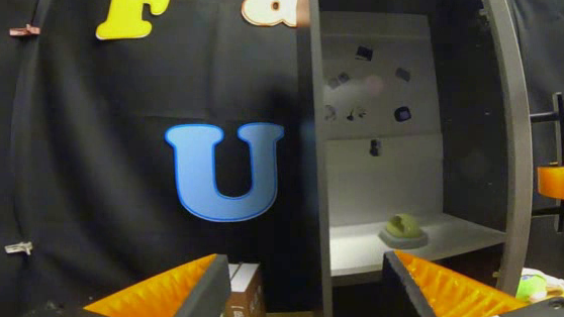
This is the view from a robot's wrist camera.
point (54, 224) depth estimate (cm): 74
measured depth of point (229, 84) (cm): 90
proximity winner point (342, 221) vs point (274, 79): point (342, 221)
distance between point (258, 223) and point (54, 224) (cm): 61
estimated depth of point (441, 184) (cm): 81
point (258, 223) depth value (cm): 93
